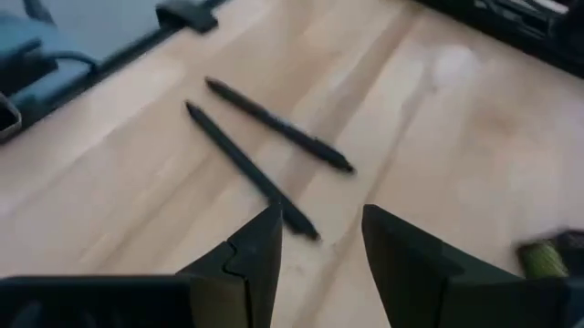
How much farther forward along the tool axis is the black pen at (x=311, y=144) than the fingertips in centimetres? A rough figure will do. Tell me briefly.
About 13cm along the axis.

